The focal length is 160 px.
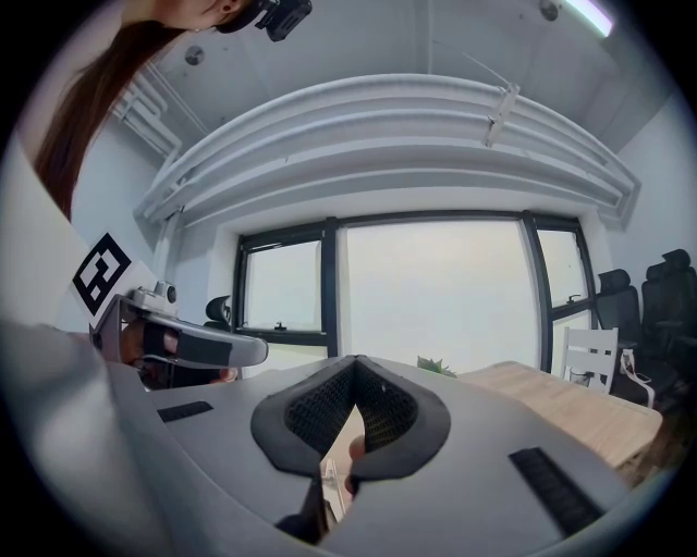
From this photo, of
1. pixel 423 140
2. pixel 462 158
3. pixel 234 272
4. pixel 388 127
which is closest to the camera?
pixel 388 127

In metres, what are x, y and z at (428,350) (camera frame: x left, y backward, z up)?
(-0.517, -1.020, -0.510)

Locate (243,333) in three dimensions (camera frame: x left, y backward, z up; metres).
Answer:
(0.938, -1.204, -0.481)

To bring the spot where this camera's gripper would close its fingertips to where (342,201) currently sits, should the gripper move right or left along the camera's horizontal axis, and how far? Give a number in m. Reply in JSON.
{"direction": "left", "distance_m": 0.065}

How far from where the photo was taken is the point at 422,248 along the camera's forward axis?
3.763 feet

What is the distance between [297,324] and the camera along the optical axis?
1200 millimetres

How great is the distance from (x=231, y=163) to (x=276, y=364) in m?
1.488

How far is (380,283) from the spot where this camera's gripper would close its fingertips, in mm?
1080

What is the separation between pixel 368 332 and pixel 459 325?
25.21 inches

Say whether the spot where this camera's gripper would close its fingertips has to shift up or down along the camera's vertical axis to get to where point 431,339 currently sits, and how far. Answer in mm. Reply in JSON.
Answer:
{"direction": "down", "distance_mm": 381}

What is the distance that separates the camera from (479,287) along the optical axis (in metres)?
1.010

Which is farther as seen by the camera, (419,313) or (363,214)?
(363,214)

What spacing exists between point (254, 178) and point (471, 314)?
1.850 metres

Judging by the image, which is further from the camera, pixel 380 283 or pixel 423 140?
pixel 380 283

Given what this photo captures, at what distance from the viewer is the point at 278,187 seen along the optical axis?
1061 mm

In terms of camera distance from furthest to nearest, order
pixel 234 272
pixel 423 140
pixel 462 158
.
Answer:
pixel 234 272 > pixel 462 158 > pixel 423 140

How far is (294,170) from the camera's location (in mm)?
979

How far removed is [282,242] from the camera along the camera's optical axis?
51.25 inches

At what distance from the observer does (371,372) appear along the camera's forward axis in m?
0.086

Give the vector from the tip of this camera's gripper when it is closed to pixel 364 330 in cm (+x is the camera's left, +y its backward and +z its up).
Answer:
(-8.4, -103.1, -32.7)

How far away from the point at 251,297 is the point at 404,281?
50.89 inches

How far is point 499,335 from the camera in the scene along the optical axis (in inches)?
36.06

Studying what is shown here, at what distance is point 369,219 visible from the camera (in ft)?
3.945

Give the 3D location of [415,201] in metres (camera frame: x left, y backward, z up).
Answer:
(-0.419, -1.016, 0.511)

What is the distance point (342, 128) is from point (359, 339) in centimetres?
130.3

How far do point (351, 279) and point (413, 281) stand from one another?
0.450m

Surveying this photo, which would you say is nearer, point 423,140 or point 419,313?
point 423,140
